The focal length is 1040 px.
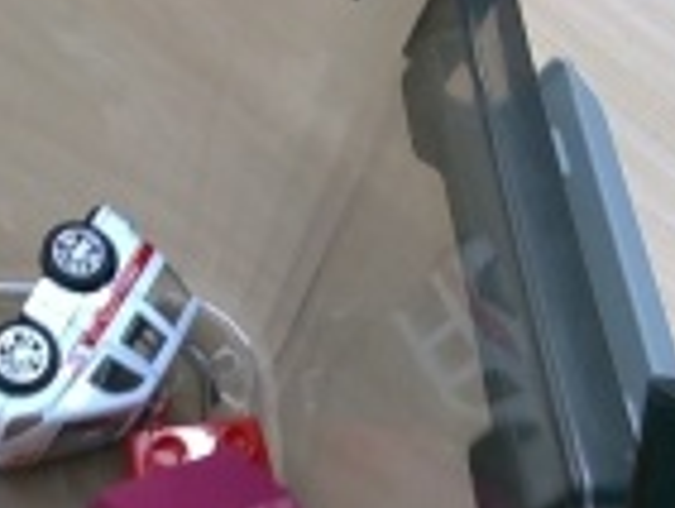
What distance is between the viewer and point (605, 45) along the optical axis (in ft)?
1.244

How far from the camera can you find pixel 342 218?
0.224 meters

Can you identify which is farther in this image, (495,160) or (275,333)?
(275,333)

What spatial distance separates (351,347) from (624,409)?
0.272 ft

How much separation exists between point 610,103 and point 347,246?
0.563 feet

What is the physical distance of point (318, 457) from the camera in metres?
0.230

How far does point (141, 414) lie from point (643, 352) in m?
0.114

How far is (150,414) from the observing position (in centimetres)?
23.8

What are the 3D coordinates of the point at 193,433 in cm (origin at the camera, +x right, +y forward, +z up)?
(-3.2, 22.6, -4.0)

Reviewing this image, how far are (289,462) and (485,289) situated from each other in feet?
0.352

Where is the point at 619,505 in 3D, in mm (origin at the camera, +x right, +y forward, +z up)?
(33, 130, -30)

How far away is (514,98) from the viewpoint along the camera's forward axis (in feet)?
0.550

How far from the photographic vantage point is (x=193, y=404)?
0.864 feet

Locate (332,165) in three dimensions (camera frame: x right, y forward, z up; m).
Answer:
(-0.002, 0.230, 0.019)

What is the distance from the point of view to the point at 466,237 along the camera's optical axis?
167mm

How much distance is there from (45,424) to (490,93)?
11.2 cm

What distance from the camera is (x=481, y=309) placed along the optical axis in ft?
0.524

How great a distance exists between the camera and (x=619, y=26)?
1.270ft

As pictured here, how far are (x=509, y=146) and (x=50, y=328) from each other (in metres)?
0.107
